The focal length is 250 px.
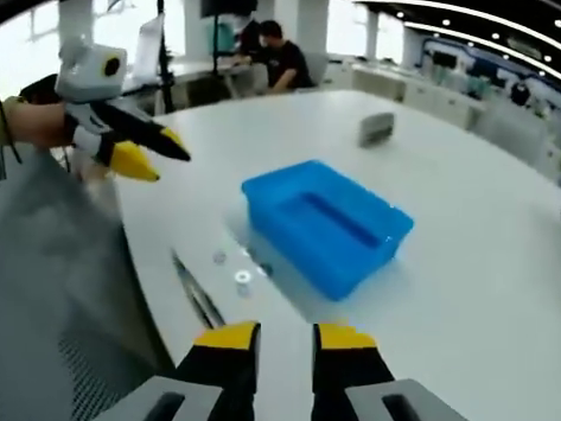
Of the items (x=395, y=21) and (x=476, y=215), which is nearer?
(x=476, y=215)

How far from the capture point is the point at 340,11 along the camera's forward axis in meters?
3.841

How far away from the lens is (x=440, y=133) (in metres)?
0.702

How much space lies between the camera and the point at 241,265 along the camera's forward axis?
0.849 feet

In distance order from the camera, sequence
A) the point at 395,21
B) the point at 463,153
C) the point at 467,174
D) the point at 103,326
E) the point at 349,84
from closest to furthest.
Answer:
the point at 103,326, the point at 467,174, the point at 463,153, the point at 349,84, the point at 395,21

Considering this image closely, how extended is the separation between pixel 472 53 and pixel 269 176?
582.6 cm

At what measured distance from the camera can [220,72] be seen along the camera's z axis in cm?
193.7

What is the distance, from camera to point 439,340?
181mm

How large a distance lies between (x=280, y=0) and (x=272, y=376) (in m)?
4.510

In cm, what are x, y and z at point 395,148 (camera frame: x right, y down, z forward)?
(27.2, -14.4, 53.8)

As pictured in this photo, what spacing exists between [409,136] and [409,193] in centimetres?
34.0

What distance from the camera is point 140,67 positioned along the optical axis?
73.3cm

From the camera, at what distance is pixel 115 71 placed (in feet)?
0.657

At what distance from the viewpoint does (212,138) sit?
539 millimetres

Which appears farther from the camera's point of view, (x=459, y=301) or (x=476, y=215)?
(x=476, y=215)

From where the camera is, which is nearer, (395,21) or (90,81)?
(90,81)

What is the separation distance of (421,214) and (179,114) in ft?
2.340

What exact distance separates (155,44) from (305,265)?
827mm

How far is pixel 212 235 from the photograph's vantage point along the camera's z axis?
0.960 ft

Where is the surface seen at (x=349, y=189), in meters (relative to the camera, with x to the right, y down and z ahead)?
(0.085, -0.026, 0.302)

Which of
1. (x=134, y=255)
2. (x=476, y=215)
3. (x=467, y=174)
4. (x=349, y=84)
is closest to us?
(x=134, y=255)

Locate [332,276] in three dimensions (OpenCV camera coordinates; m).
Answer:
(0.044, 0.056, 0.204)

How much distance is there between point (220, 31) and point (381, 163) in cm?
179.1
